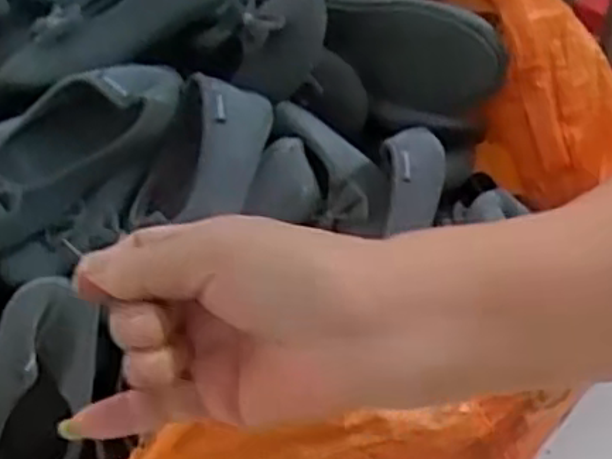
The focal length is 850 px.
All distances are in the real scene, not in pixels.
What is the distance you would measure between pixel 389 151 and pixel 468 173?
0.189m

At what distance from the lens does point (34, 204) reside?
0.706 meters

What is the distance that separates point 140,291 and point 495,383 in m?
0.137

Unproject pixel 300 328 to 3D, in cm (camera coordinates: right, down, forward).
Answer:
(-0.2, 3.5, 29.6)

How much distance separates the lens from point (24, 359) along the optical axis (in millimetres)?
631

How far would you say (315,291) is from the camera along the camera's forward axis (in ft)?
0.960

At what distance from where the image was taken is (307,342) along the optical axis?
297mm

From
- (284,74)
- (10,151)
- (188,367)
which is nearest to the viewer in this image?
(188,367)

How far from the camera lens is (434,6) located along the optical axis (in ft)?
2.722

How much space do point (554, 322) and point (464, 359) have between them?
0.123ft

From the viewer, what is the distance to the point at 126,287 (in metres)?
0.319

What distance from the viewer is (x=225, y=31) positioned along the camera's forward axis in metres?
0.840

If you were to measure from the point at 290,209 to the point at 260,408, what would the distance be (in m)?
0.469

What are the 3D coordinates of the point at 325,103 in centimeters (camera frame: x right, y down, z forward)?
(2.0, -12.8, 86.3)

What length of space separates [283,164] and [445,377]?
484mm

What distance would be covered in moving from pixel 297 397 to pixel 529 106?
0.586 m

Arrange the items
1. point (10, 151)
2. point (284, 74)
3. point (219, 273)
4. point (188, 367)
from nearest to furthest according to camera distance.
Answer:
point (219, 273)
point (188, 367)
point (10, 151)
point (284, 74)

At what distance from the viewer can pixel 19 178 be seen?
0.725 meters

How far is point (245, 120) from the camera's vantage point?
75.8 cm

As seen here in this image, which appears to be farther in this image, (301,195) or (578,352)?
(301,195)

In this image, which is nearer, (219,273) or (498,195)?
(219,273)

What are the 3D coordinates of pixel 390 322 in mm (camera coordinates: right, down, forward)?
(29, 32, 294)
